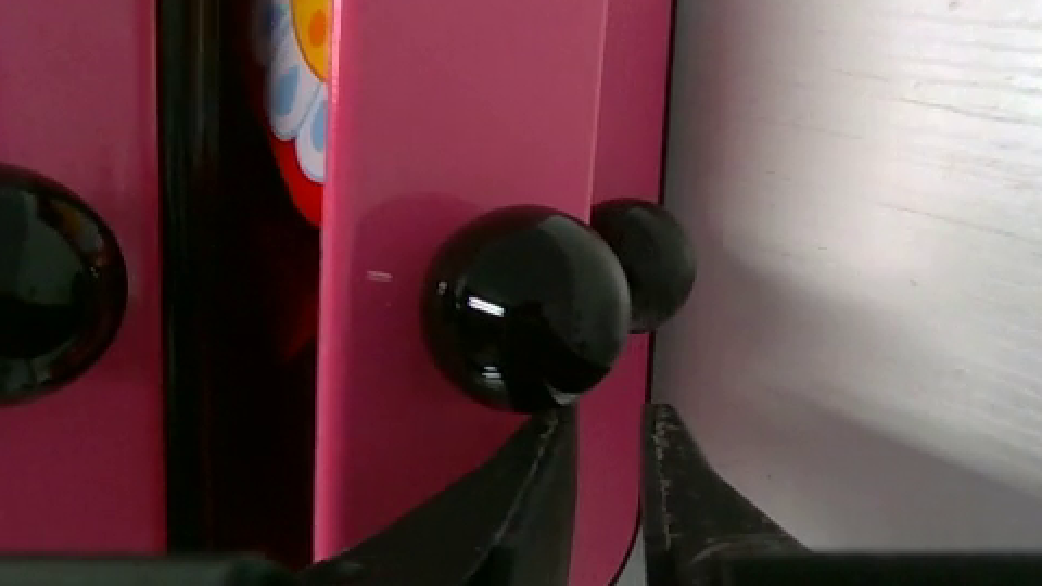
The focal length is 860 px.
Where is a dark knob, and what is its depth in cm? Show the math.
Location: (42, 274)
Edge pixels: (43, 179), (43, 391)
Size in pixels = 391 - 179 = 212 px
Actual size ≈ 2.7 cm
Distance = focal length * actual size / size in pixels = 860 * 2.7 / 212 = 11.0 cm
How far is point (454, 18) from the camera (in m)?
0.12
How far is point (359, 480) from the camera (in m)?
0.13
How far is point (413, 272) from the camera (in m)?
0.13
